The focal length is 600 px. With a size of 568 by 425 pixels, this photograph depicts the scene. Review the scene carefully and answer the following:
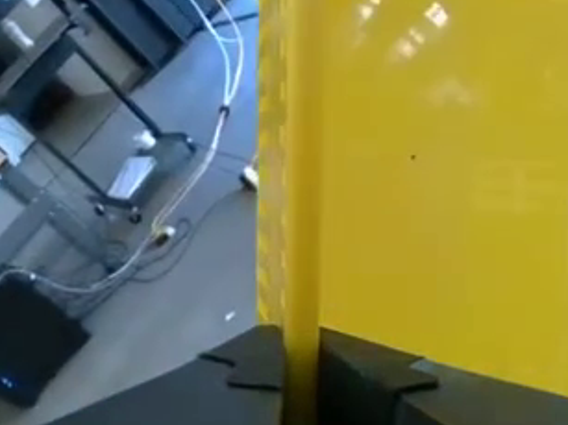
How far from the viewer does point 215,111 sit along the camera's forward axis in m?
2.912

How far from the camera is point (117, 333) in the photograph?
2167 mm

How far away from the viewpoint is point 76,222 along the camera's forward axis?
98.05 inches

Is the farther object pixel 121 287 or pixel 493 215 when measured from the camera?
pixel 121 287

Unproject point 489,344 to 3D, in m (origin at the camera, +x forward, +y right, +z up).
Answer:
(0.223, 0.075, -0.049)

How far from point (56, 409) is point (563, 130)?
218.6 centimetres

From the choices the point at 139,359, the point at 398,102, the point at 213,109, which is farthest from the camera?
the point at 213,109

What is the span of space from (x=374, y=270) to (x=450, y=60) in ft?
0.253

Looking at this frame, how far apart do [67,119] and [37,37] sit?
1283 mm

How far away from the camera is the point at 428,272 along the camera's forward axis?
21.4cm

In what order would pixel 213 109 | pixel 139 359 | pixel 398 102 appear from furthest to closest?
pixel 213 109 → pixel 139 359 → pixel 398 102

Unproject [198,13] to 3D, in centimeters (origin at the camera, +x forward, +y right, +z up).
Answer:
(368.1, -52.7, 119.8)

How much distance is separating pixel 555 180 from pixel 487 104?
42mm

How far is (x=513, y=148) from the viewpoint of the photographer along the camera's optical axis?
0.225m

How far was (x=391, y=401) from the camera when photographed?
0.066m

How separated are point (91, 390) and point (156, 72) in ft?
7.654

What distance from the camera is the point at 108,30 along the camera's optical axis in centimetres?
355.0

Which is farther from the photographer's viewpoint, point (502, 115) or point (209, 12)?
point (209, 12)

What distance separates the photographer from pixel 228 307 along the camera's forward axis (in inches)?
75.18

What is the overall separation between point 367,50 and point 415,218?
0.193 feet

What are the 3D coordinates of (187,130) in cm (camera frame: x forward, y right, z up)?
(294.4, -48.0, 39.9)

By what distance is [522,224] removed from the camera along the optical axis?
228mm
